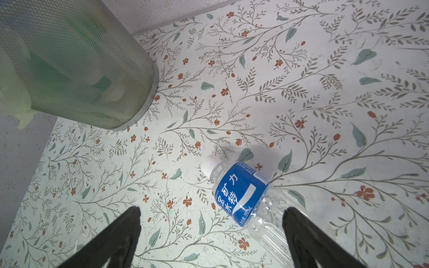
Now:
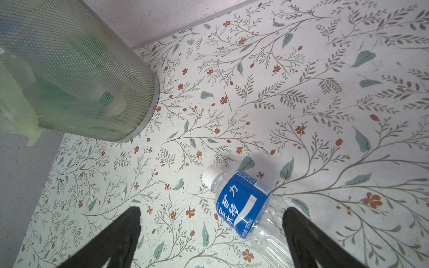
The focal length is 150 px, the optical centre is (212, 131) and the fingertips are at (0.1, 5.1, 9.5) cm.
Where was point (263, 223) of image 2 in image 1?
[261, 212]
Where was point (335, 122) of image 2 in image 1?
[333, 117]
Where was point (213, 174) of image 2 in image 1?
[212, 164]
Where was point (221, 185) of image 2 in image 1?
[219, 175]
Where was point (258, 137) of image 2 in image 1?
[258, 129]
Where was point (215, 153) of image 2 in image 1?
[214, 144]
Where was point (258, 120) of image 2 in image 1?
[259, 113]
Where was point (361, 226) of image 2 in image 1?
[353, 216]
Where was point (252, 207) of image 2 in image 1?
[251, 195]
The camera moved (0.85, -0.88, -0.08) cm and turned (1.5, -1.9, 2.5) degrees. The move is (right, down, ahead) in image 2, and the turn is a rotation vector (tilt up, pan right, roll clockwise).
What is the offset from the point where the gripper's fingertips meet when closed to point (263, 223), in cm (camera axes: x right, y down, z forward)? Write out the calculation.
In image 1: (261, 212)
Lens distortion: small
With the camera's turn undone = (261, 212) rotated by (-1.5, 1.9, -2.5) degrees = (271, 216)
Disparity in x = 271 − 263 = 8 px, too small to triangulate
Estimated depth ≈ 21.2 cm
Right of the camera ≈ 7.2 cm
Down from the camera ≈ 12.1 cm
From the fingertips = (right, down, depth) − fingertips = (7.2, 12.1, 21.2) − (0.1, 5.1, 9.5) = (7.1, 7.0, 11.7) cm
Is that point where the fingertips would close? no
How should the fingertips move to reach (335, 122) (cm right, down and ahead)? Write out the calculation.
In image 1: (333, 117)
Lens distortion: small
With the camera's turn undone = (333, 117) rotated by (-1.5, 1.9, -2.5) degrees = (340, 115)
Disparity in y = 115 − 122 = -7 px, too small to triangulate
Estimated depth ≈ 21.3 cm
Right of the camera = (x − centre x) × depth ÷ focal length = (335 − 212) × 21.3 ÷ 150 = 17.5 cm
Down from the camera = (y − centre y) × depth ÷ focal length = (122 − 131) × 21.3 ÷ 150 = -1.3 cm
From the fingertips = (right, down, depth) − fingertips = (17.5, -1.3, 21.3) − (0.1, 5.1, 9.5) = (17.4, -6.4, 11.8) cm
Is that point where the fingertips would close? no
